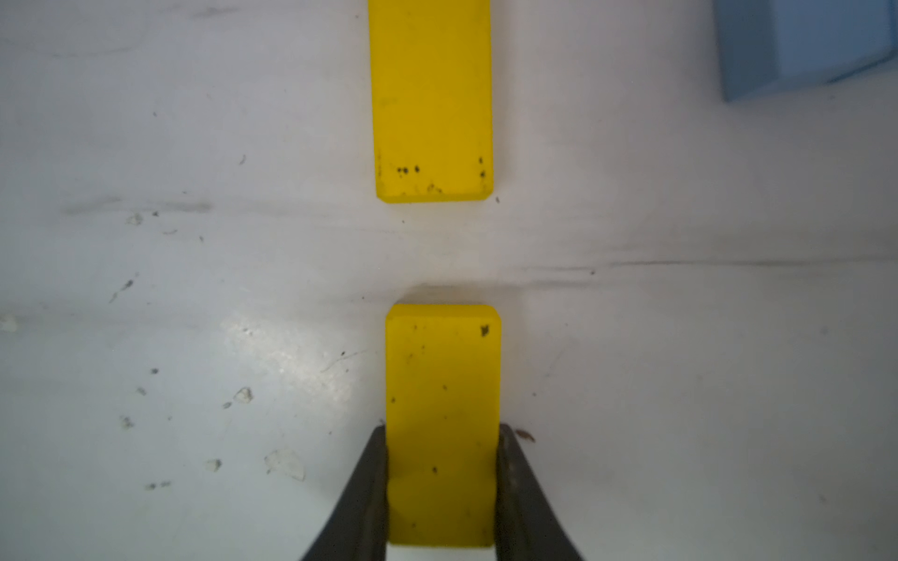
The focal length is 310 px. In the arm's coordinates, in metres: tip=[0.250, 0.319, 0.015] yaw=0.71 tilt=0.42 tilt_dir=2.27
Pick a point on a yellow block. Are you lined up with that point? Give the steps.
Yellow block: at (443, 370)
Where the gripper would land: (440, 448)
Error right in the image ≈ 0.000 m
Error up in the image ≈ 0.028 m
Image right, in the arm's axes = (cos(yaw), sin(yaw)) = (cos(0.71), sin(0.71)) = (0.758, 0.652)
Image up, in the arm's axes = (-sin(yaw), cos(yaw)) = (-0.652, 0.758)
Move = error right * image right + error up * image up = 0.000 * (0.758, 0.652) + 0.028 * (-0.652, 0.758) = (-0.018, 0.021) m
Goal = tip + move = (0.250, 0.319) + (-0.018, 0.021) = (0.232, 0.340) m
Length of the move = sqrt((-0.018)^2 + 0.021^2) = 0.028 m
Lined up (within 0.02 m)? 0.028 >= 0.02, so no
